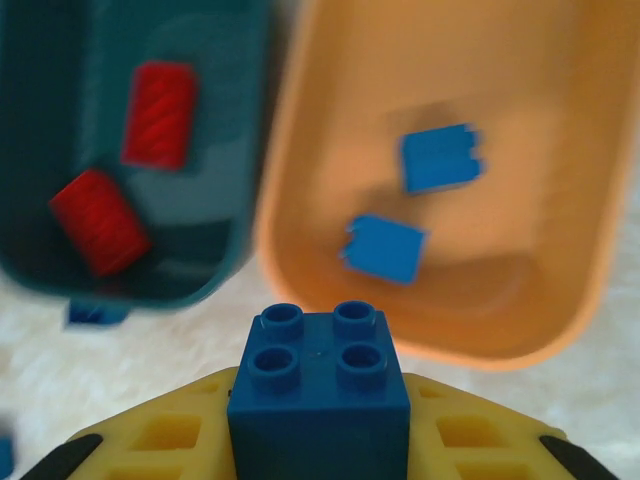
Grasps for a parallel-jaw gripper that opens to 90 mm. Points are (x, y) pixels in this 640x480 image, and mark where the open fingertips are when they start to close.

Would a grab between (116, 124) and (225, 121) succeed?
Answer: Yes

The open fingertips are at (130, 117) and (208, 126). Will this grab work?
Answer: Yes

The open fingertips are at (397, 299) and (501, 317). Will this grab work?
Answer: No

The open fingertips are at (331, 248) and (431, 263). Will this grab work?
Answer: Yes

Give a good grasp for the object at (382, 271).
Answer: [[330, 234], [437, 259]]

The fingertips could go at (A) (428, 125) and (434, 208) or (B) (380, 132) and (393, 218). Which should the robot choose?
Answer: A

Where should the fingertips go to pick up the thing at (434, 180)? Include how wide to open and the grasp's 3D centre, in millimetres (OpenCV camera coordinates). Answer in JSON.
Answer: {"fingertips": [[427, 122], [442, 209]], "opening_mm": 55, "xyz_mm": [70, -48, 241]}

